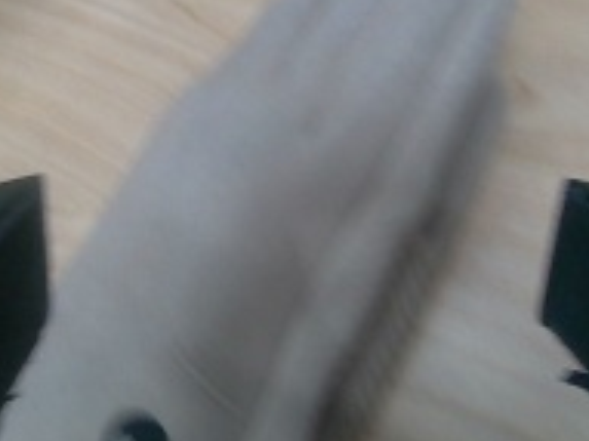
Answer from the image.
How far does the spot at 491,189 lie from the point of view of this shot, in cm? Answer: about 18.9 cm
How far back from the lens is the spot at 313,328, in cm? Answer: about 16.1 cm
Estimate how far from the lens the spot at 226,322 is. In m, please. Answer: about 0.156 m
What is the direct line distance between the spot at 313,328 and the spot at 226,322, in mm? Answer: about 21 mm
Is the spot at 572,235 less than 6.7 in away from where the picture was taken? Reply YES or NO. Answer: YES
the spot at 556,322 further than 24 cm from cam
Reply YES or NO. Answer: NO
